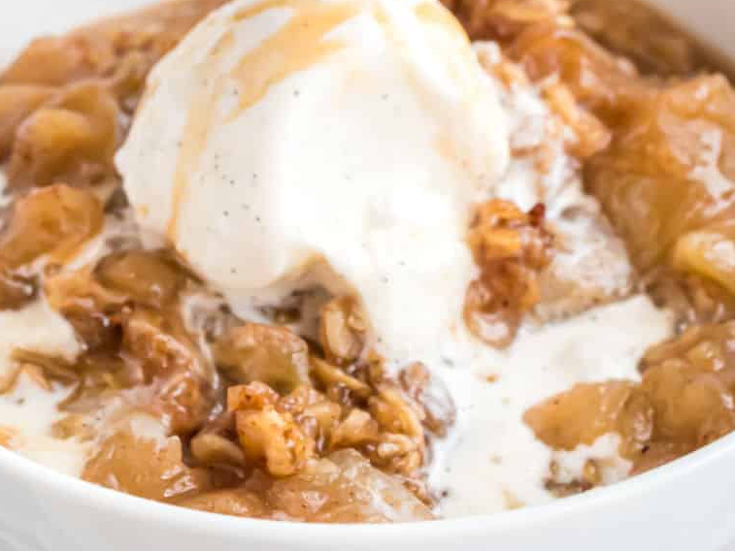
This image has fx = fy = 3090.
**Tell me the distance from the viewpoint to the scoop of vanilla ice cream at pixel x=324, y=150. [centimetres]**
The range from the camera to the scoop of vanilla ice cream at pixel x=324, y=150 is 45.1 centimetres.

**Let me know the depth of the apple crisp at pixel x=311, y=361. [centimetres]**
From the lens, the apple crisp at pixel x=311, y=361 is about 44.0 centimetres away.

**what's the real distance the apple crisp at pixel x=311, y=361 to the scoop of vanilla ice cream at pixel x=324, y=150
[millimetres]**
The vector from the apple crisp at pixel x=311, y=361 to the scoop of vanilla ice cream at pixel x=324, y=150 has a length of 31 millimetres.

